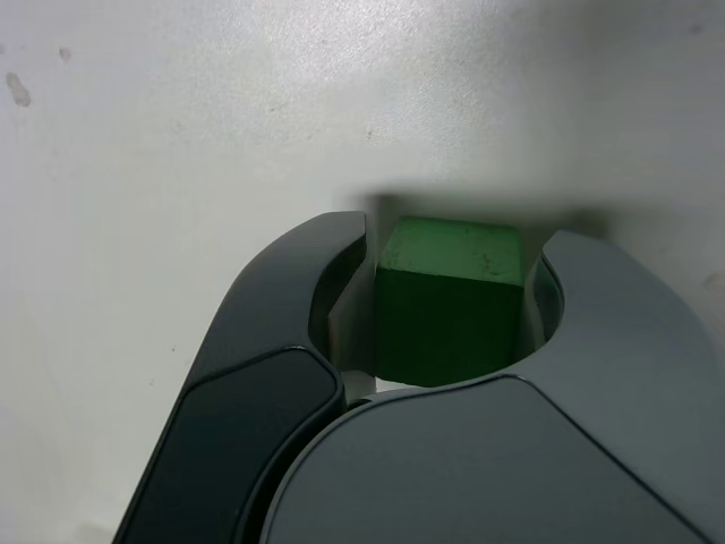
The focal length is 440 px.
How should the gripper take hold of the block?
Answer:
Squeeze gently on opposite sides
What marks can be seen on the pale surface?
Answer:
The pale surface has a few small, darker spots and smudges on it.
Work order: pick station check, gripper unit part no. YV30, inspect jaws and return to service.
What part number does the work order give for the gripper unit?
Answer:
YV30
Tell which is farther away: the surface at (604,289) or the surface at (450,372).
Answer:
the surface at (450,372)
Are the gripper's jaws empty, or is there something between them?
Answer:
Something is between them
Report the depth value at the green cube at (452,297).
Answer:
113 mm
